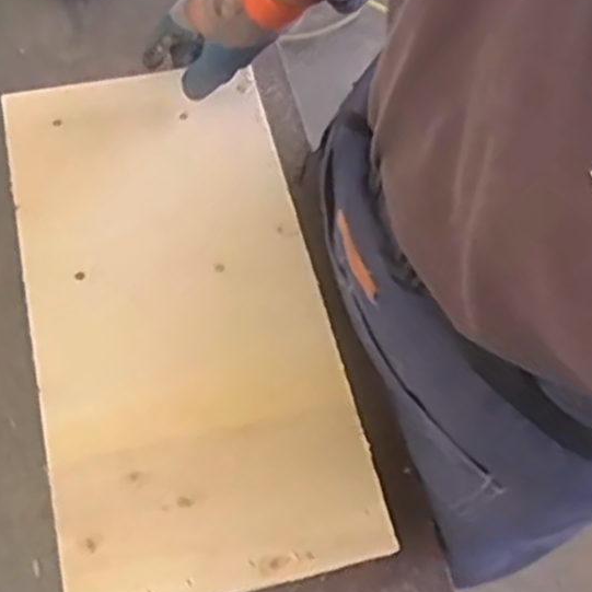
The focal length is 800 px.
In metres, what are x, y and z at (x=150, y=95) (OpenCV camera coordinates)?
(-0.132, -0.182, 0.709)

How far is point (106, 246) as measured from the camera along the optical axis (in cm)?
64.1

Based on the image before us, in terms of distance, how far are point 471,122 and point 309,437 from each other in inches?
12.27

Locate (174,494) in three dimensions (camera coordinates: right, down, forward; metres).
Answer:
(-0.086, 0.139, 0.571)

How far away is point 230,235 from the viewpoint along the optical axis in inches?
25.96

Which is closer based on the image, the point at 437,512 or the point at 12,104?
the point at 437,512

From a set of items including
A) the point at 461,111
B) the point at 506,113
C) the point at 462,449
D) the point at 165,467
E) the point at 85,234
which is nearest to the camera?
the point at 506,113

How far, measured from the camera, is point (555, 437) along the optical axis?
0.472 m

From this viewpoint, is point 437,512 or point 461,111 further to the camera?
point 437,512

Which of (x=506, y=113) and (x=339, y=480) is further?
(x=339, y=480)

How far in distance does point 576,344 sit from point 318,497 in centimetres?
28.9

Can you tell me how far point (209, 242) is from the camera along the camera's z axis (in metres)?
0.656

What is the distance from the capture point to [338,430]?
60.1 cm

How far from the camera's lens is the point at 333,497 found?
1.914 ft

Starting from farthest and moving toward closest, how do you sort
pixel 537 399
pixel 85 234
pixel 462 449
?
pixel 85 234 → pixel 462 449 → pixel 537 399

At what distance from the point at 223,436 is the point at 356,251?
0.598 ft

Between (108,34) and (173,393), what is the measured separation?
1.247ft

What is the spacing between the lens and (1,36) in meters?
0.742

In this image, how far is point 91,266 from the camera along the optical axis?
0.630 m

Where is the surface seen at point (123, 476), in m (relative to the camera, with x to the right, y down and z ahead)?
(-0.123, 0.127, 0.569)

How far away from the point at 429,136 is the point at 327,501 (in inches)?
11.57

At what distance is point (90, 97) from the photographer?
70.1 cm

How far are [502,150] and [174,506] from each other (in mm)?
356
